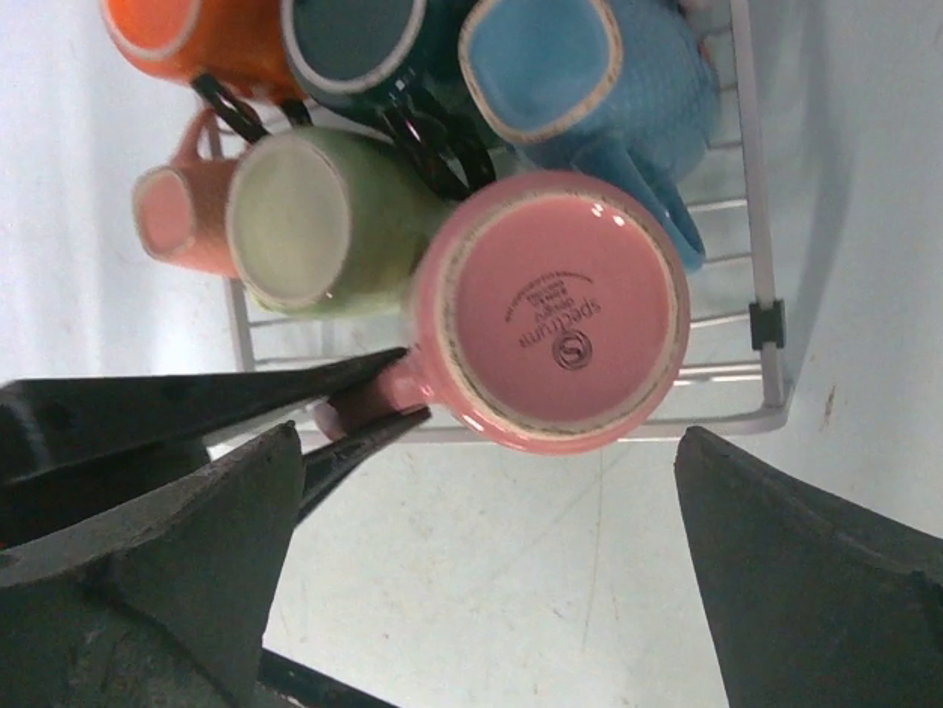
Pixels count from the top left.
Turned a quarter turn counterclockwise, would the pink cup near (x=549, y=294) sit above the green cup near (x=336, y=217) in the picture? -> Yes.
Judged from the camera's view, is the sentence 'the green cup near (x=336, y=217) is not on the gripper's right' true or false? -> True.
